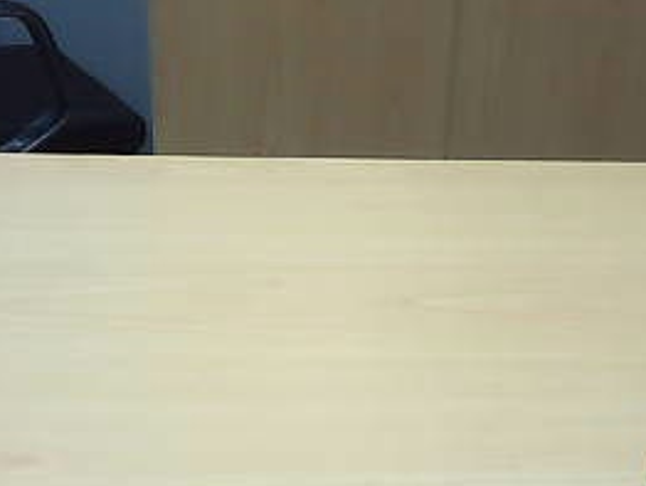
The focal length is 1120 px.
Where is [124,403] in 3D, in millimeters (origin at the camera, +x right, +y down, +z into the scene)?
(-80, 65, 449)

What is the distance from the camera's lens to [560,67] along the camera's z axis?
6.442 ft

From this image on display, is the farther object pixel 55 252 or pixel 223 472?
pixel 55 252

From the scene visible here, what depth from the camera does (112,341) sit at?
49.8 centimetres

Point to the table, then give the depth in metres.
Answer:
(260, 437), 0.428 metres

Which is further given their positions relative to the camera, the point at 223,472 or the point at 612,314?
the point at 612,314

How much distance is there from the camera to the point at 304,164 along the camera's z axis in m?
0.729

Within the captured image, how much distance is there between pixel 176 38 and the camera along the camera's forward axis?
1.912 meters

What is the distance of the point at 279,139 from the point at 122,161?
1.279 metres

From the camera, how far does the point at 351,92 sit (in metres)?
1.963

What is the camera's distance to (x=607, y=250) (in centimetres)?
60.7

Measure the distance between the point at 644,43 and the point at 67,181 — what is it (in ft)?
4.882

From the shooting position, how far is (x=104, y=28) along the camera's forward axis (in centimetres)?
242.2

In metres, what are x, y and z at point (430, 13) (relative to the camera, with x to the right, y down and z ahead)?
(0.181, -0.385, 1.915)

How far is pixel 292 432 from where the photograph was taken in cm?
43.2

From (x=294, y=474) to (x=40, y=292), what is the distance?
19.6 cm

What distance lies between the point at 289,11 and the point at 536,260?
1.378 meters

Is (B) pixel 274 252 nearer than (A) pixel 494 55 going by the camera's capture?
Yes
